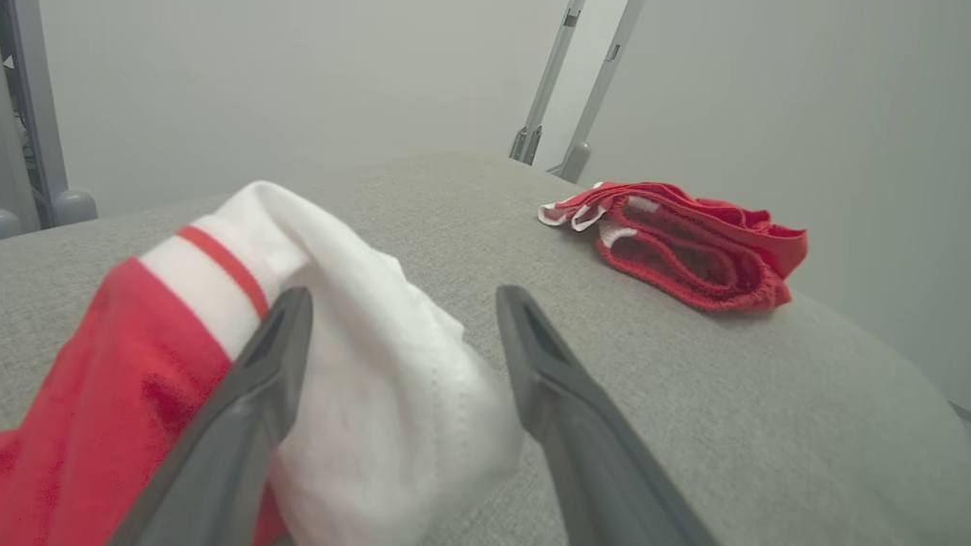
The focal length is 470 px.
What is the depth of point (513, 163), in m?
0.518
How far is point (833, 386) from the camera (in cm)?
28.2
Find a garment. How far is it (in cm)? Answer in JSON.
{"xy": [702, 246], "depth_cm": 30.1}
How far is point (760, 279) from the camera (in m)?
0.281
